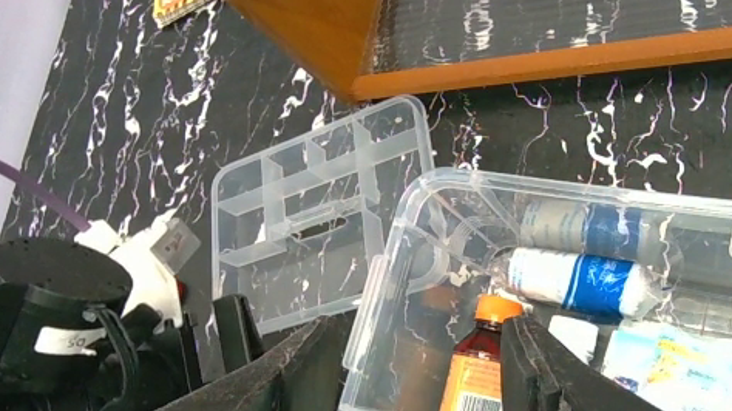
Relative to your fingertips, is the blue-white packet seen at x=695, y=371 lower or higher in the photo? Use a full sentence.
In the photo, the blue-white packet seen at x=695, y=371 appears lower than the fingertips.

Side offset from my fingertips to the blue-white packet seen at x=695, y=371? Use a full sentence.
The sideways correction needed to align the end effector with the blue-white packet seen at x=695, y=371 is 14 cm to the right.

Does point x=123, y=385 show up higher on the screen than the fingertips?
No.

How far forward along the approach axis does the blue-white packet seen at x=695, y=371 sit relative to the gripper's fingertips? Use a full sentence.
Projected onto the approach axis, the distance from the fingertips to the blue-white packet seen at x=695, y=371 comes to 7 cm.

